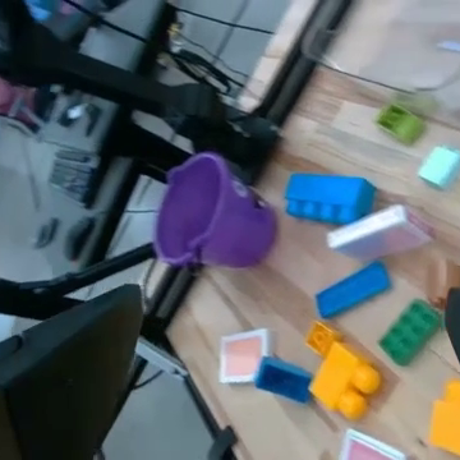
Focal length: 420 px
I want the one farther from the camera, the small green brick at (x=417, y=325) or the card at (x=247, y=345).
The card.
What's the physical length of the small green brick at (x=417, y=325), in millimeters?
65 millimeters.
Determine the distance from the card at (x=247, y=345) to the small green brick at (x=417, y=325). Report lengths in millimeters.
252 millimeters.
